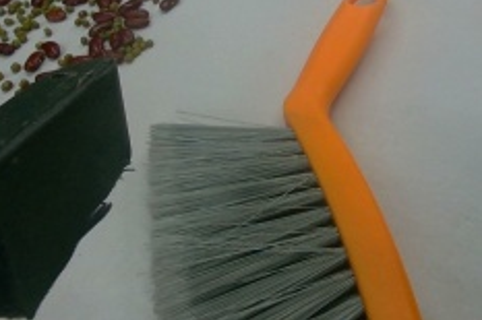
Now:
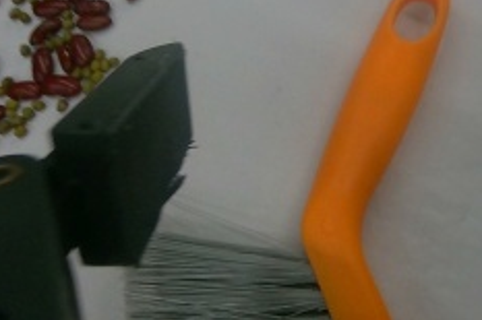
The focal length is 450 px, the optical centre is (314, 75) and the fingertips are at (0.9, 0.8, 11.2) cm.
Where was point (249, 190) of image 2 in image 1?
[246, 106]
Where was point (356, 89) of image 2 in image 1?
[325, 34]
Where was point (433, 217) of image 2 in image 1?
[385, 116]
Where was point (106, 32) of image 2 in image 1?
[144, 28]
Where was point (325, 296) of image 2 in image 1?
[304, 142]
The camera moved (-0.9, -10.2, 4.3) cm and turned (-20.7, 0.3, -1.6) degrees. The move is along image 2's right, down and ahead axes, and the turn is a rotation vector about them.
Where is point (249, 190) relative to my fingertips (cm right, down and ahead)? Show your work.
Same point in image 1: (246, 106)
Lens distortion: small
With the camera's turn undone = (246, 106) rotated by (20.7, -0.3, 1.6) degrees = (242, -63)
Disparity in y = -63 - 190 = -253 px
Pixels from centre = -63 - 75 = -138 px
Depth = (focal length * move down - pixels from centre * move ahead) / disparity = (450 * (-10.2) - (-138) * 4.3) / (-253) = (-4590 - (-593.4)) / (-253) = -3996.6 / (-253) = 15.8 cm
Right of the camera = (x - centre x) * depth / focal length = (249 - 314) * 15.8 / 450 = -2.3 cm
Down from the camera = (y - centre y) * depth / focal length = (190 - 75) * 15.8 / 450 = 4.0 cm
Offset = (right, down, depth) - fingertips = (-2.3, 4.0, 15.8) - (0.9, 0.8, 11.2) = (-3.2, 3.2, 4.6) cm
Between the fingers? no
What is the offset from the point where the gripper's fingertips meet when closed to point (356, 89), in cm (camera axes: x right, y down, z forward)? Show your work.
Same point in image 1: (325, 34)
Lens distortion: small
With the camera's turn undone = (325, 34) rotated by (20.7, -0.3, 1.6) degrees = (327, -143)
Disparity in y = -143 - 89 = -232 px
Pixels from centre = -143 - 75 = -218 px
Depth = (focal length * move down - pixels from centre * move ahead) / disparity = (450 * (-10.2) - (-218) * 4.3) / (-232) = (-4590 - (-937.4)) / (-232) = -3652.6 / (-232) = 15.7 cm
Right of the camera = (x - centre x) * depth / focal length = (356 - 314) * 15.7 / 450 = 1.5 cm
Down from the camera = (y - centre y) * depth / focal length = (89 - 75) * 15.7 / 450 = 0.5 cm
Offset = (right, down, depth) - fingertips = (1.5, 0.5, 15.7) - (0.9, 0.8, 11.2) = (0.6, -0.3, 4.5) cm
Between the fingers? no
